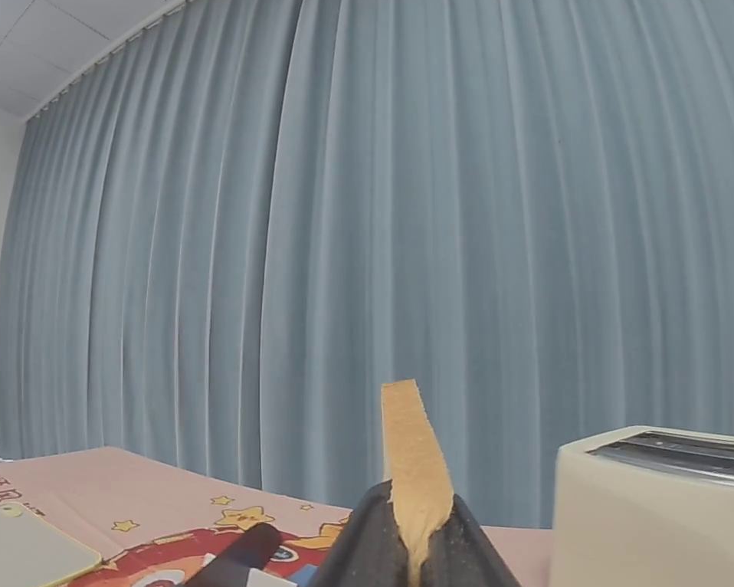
Which sits in front relative to the camera, the point at (x=413, y=359) or the point at (x=601, y=339)?
Answer:
The point at (x=601, y=339).
Which sits in front relative to the camera, the point at (x=104, y=80) or the point at (x=650, y=139)?
Answer:
The point at (x=650, y=139).
Which sits in front relative to the camera, the point at (x=144, y=39) or the point at (x=461, y=204)?
Answer:
The point at (x=461, y=204).
camera to the point at (x=507, y=492) distance pls
A rough figure will do.
Answer:
91 centimeters.
how far the point at (x=507, y=492) from the point at (x=601, y=339)
A rough figure will do.
Answer:
45 centimeters.
What is the direct line distance between the point at (x=144, y=39) and the point at (x=104, y=80)? A rough figure will do.
Answer:
41 centimeters.
How far would I have to move to get from the point at (x=650, y=139) to the point at (x=413, y=359) in a straight line? A rough figure will do.
Answer:
87 centimeters.
